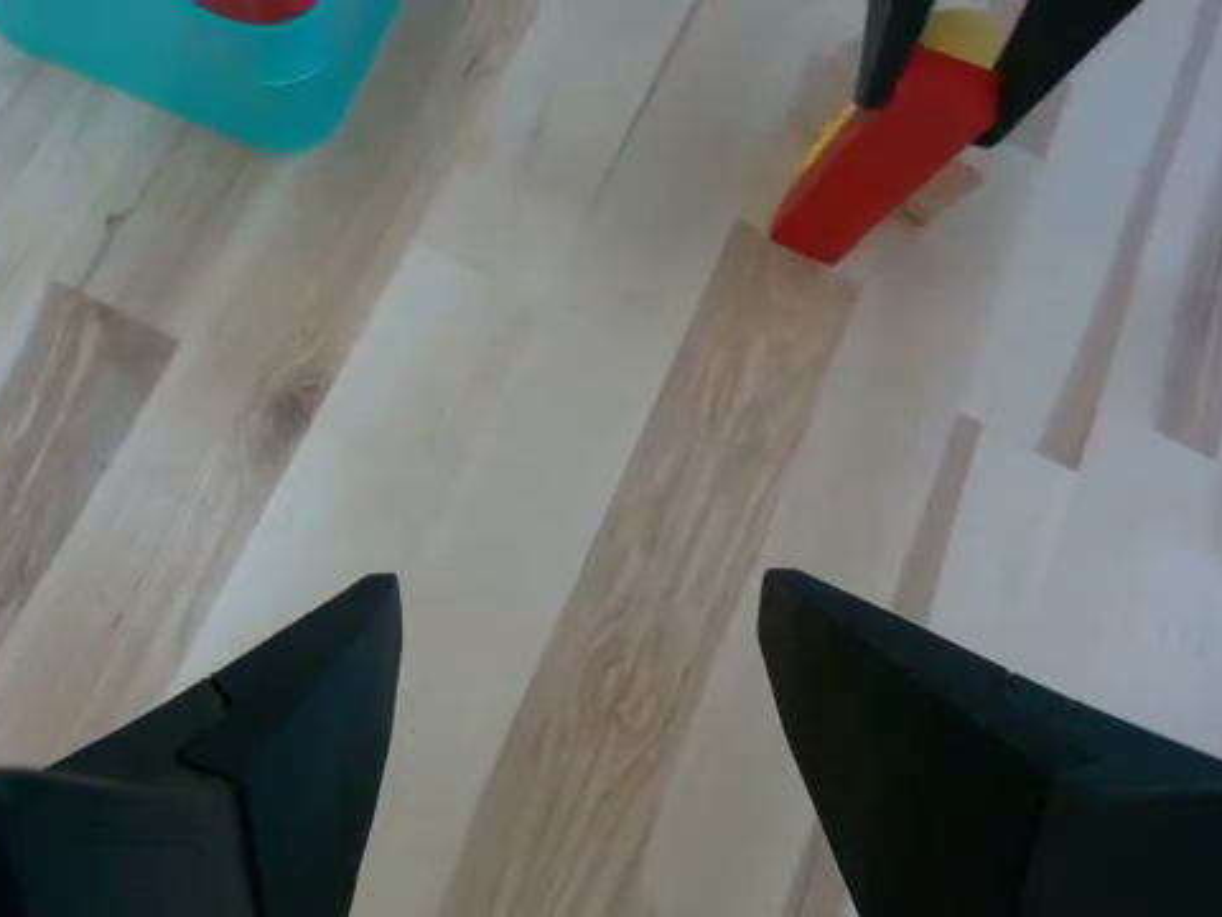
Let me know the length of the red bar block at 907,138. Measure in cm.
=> I'd put the red bar block at 907,138 at 7.4 centimetres.
